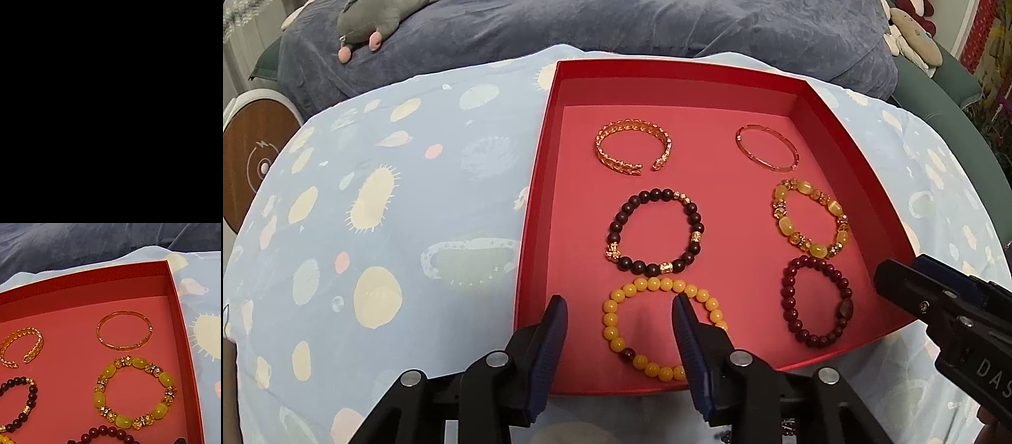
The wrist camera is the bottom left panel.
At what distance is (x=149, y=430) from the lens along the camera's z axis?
6.78 inches

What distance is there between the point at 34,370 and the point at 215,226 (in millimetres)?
721

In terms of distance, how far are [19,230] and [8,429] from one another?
0.92 metres

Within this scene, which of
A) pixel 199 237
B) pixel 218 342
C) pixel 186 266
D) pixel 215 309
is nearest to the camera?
pixel 218 342

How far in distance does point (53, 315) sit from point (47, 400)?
0.12 metres

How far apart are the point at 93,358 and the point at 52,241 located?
64.7 cm

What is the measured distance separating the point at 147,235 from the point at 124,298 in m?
0.52

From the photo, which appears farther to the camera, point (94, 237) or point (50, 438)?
point (94, 237)

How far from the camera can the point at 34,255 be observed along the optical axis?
776 mm

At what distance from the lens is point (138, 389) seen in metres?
0.20

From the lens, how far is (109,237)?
0.74m

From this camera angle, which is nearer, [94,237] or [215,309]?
[215,309]

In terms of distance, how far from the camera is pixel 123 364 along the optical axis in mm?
220

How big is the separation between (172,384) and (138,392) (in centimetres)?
2.9

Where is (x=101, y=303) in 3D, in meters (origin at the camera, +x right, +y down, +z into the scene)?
(-0.011, -0.038, 0.299)

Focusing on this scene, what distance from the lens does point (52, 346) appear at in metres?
0.27

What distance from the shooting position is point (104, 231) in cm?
73.5

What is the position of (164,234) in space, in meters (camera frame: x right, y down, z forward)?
(0.163, -0.323, 0.717)

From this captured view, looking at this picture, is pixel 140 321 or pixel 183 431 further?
pixel 140 321

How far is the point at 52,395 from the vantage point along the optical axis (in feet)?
0.71

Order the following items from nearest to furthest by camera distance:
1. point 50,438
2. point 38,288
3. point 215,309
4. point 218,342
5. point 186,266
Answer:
point 50,438 < point 218,342 < point 215,309 < point 38,288 < point 186,266

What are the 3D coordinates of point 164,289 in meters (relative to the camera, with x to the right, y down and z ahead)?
(0.063, -0.053, 0.279)

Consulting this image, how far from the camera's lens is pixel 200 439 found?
116mm
